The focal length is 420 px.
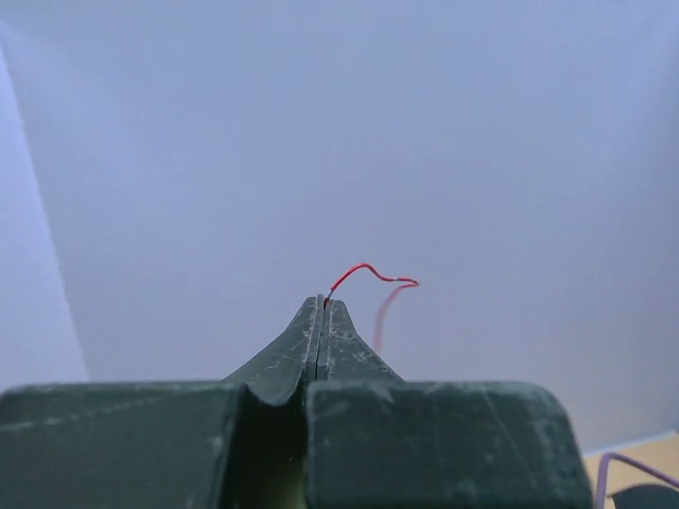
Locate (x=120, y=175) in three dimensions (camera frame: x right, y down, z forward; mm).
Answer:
(-320, -122, 593)

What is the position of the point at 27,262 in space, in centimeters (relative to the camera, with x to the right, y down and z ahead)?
(-41.5, 0.3, 54.0)

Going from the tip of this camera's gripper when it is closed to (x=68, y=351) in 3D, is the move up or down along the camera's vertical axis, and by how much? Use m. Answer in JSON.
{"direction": "down", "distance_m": 0.121}

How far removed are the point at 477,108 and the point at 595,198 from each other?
288 mm

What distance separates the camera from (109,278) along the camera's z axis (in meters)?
0.625

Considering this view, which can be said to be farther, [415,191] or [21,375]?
[415,191]

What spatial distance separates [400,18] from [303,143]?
0.770ft

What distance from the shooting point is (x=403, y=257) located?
70.9cm

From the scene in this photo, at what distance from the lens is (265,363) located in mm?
88

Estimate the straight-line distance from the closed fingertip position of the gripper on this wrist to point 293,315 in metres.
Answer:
0.555

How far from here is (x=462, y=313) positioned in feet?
2.475

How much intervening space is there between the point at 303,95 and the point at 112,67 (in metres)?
0.262

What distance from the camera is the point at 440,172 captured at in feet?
2.240

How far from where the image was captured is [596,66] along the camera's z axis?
0.692 m

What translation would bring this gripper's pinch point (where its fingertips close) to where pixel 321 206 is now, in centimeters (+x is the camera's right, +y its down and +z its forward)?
(-2.7, -10.2, 51.0)

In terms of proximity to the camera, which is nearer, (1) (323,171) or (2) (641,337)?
(1) (323,171)

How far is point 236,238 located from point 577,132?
60.7 centimetres

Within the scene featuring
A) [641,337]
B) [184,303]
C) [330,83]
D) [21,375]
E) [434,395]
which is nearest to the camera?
[434,395]

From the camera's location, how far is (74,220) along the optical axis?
59.5 cm

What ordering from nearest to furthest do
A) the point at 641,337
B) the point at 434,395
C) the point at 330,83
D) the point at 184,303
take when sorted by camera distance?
the point at 434,395
the point at 330,83
the point at 184,303
the point at 641,337

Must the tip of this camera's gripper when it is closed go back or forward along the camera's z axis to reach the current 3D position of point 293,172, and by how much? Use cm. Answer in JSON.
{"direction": "forward", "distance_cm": 48.9}

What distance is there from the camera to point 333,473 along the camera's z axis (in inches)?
1.16

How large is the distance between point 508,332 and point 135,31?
2.552ft

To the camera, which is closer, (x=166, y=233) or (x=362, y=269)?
(x=166, y=233)

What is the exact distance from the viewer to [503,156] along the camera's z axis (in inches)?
27.44

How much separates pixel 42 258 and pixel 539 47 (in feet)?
2.685

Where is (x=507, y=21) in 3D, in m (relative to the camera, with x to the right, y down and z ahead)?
(0.260, -0.376, 0.647)
